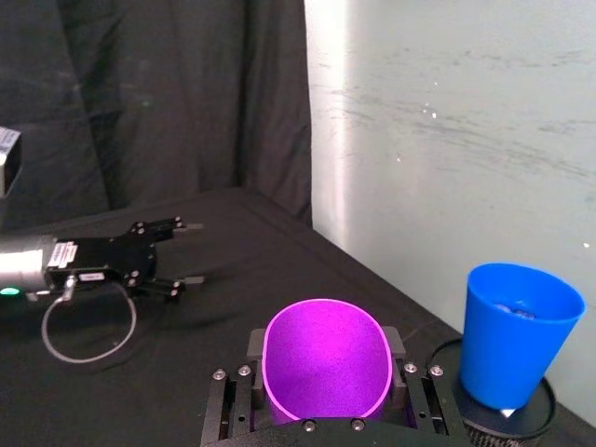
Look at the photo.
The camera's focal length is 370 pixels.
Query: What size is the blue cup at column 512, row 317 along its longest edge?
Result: Roughly 9.5 cm.
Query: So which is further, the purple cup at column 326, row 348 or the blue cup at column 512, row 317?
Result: The blue cup is the more distant one.
